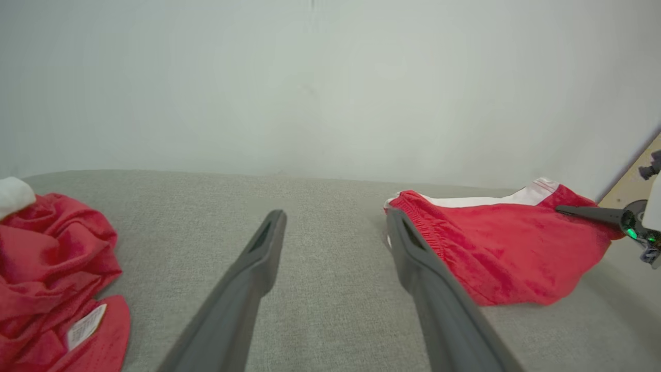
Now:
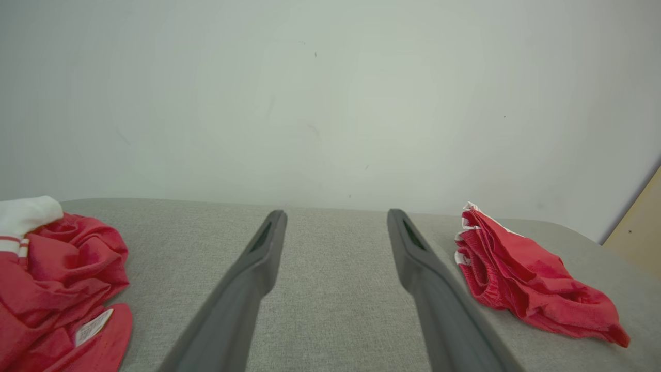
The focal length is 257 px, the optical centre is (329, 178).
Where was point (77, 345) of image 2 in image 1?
[70, 348]
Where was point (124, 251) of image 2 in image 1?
[111, 235]
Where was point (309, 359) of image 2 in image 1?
[325, 348]
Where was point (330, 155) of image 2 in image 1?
[328, 122]
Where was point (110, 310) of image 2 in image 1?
[104, 305]
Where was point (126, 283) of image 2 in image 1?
[118, 271]
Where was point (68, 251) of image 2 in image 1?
[46, 243]
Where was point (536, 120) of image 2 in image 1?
[541, 87]
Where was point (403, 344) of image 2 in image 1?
[418, 327]
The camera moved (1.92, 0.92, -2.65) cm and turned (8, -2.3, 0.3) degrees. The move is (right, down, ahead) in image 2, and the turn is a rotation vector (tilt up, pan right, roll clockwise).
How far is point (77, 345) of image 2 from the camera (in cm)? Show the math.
In image 1: (70, 348)
Lens distortion: too large to triangulate
Depth ≈ 15.2 cm
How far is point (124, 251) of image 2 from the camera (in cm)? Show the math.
In image 1: (111, 235)
Lens distortion: too large to triangulate
Depth ≈ 23.0 cm
